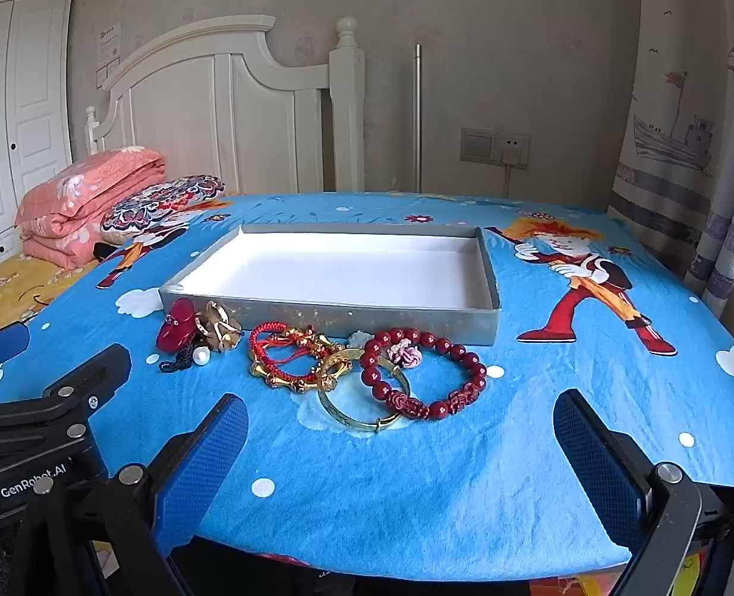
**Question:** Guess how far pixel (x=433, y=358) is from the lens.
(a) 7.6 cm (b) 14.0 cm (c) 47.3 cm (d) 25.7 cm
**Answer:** d

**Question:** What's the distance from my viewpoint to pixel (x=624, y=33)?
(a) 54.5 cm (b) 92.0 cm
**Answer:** a

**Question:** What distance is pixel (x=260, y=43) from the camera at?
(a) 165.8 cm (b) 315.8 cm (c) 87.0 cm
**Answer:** c

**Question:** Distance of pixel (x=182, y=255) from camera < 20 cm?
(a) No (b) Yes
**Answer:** a

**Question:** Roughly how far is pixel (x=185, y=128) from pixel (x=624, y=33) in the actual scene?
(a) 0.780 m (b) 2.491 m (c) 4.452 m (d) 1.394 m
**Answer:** d

